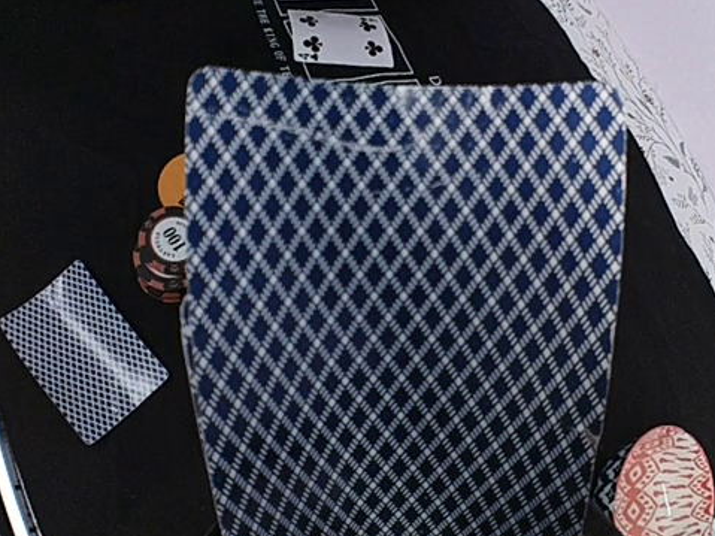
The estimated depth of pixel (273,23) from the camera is 0.372 meters.
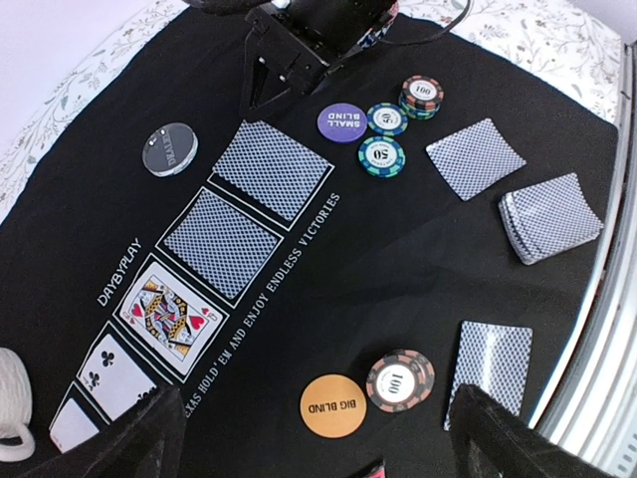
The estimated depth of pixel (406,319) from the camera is 0.246 meters.
